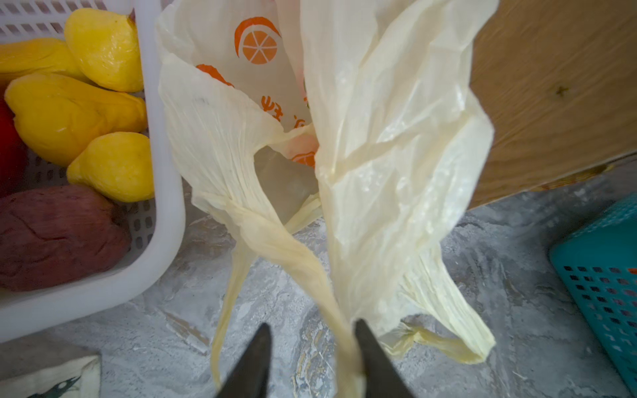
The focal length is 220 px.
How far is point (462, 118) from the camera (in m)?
0.069
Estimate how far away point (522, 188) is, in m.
0.129
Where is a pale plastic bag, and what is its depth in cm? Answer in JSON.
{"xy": [403, 127], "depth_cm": 7.2}
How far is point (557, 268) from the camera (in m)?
0.266
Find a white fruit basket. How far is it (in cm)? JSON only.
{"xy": [109, 295], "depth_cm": 10.5}
